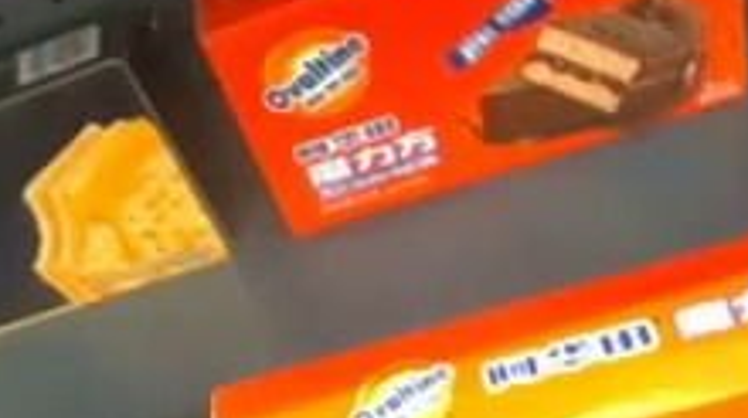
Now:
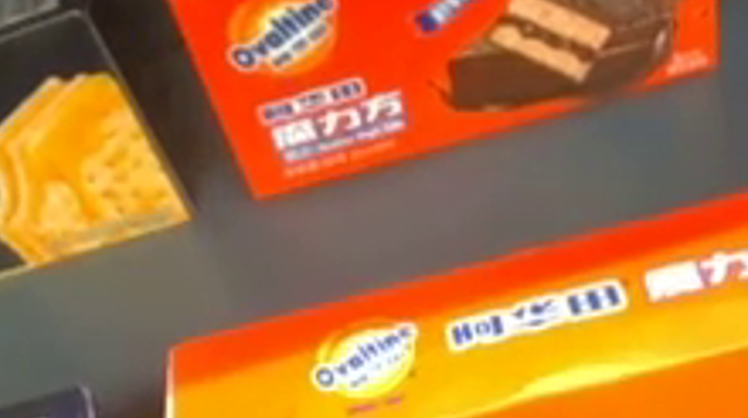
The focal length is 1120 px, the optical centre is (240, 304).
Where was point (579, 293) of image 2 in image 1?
[612, 333]
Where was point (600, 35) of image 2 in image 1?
[629, 68]
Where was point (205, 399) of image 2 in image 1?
out of view
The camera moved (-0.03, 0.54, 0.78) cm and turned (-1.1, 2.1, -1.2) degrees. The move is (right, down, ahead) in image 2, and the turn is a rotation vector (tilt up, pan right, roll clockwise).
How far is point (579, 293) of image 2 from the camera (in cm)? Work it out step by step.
Same point in image 1: (612, 333)
Lens distortion: small
Without the rotation = (612, 333) rotated by (1.1, -2.1, 1.2) degrees = (566, 319)
Parallax in y = 319 - 293 = 26 px
Pixels from centre = 319 - 304 = 15 px
Depth = (focal length * move down - pixels from centre * move ahead) / parallax = (1120 * 0.54 - 15 * 0.78) / 26 = (604.8 - 11.7) / 26 = 593.1 / 26 = 22.8 cm
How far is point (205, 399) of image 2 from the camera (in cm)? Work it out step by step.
Same point in image 1: out of view, so can't triangulate
Estimated depth ≈ 25.1 cm
